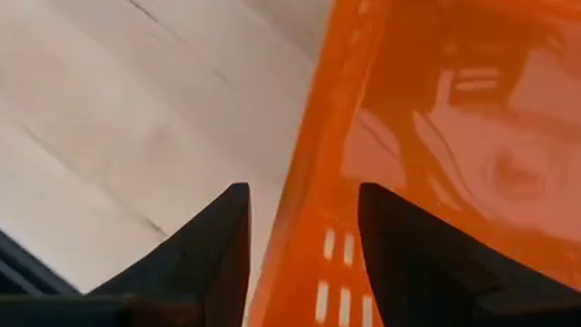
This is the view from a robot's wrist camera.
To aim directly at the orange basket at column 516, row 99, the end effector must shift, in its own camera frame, up.
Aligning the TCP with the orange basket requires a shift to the right.
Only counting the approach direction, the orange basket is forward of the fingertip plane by 3.9 cm.
